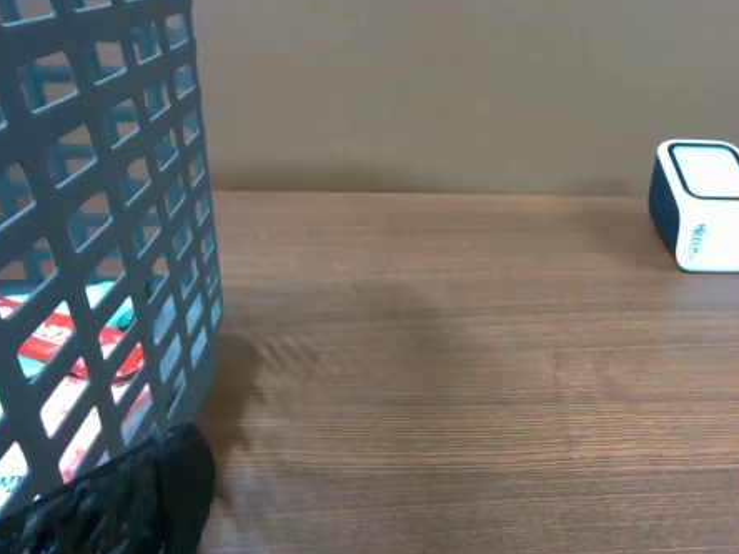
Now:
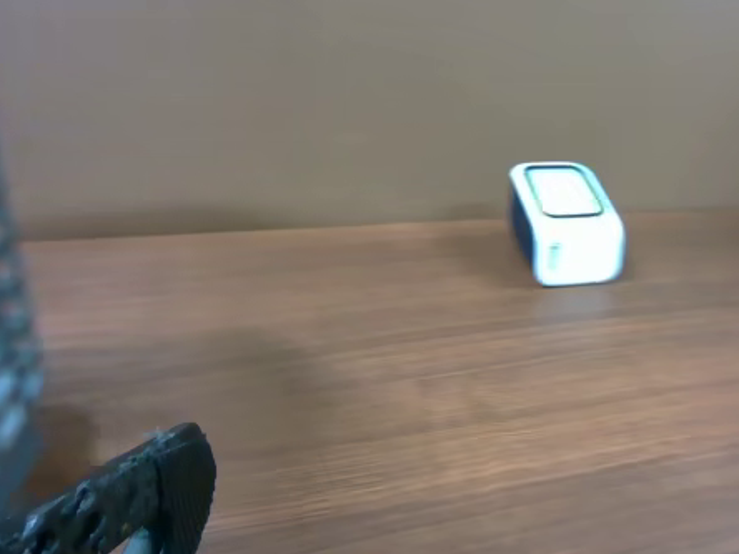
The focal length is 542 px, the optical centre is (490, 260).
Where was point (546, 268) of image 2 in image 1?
[688, 252]
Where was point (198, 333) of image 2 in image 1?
[346, 285]
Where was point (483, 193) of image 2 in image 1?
[623, 170]
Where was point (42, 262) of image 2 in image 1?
[220, 208]
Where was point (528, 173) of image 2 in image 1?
[674, 151]
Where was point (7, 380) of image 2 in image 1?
[199, 307]
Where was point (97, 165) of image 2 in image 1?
[265, 125]
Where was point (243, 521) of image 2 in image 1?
[384, 463]
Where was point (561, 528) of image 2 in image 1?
[699, 522]
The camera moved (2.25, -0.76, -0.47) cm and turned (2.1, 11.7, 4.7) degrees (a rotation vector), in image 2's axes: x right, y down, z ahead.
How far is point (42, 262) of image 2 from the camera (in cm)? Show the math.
In image 1: (220, 208)
Lens distortion: small
With the camera's turn undone = (220, 208) rotated by (-2.1, -11.7, -4.7) degrees = (62, 252)
Disparity in x = 62 − 42 = 20 px
Pixels from centre = 62 − 490 = -428 px
Depth = (focal length × move right − pixels from centre × move ahead) ÷ disparity = (542 × 2.25 − (-428) × (-0.47)) ÷ 20 = (1219.5 − 201.16) ÷ 20 = 1018.34 ÷ 20 = 50.9 cm
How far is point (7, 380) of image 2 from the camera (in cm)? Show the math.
In image 1: (199, 307)
Lens distortion: too large to triangulate
Depth by eye ≈ 26.1 cm
